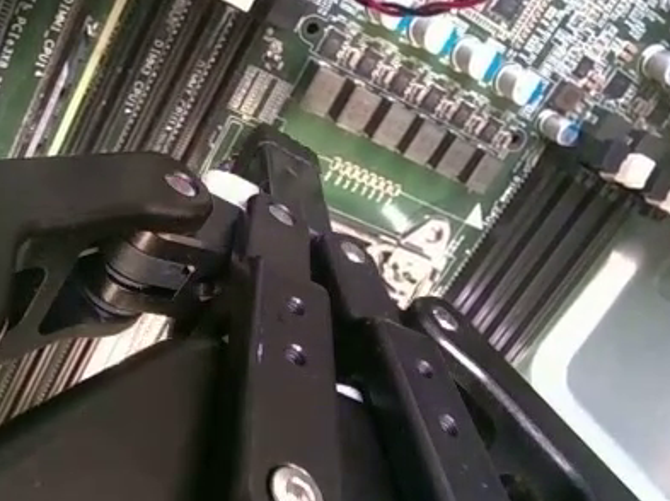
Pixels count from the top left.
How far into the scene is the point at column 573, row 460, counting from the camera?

3.9 inches

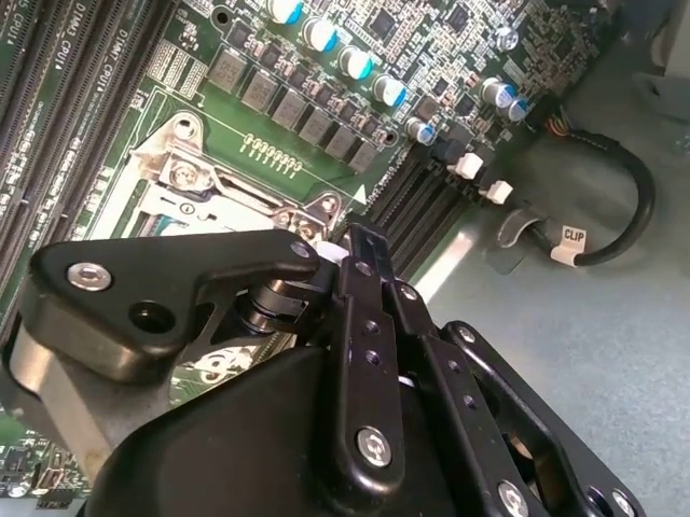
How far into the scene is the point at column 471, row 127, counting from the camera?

6.4 inches

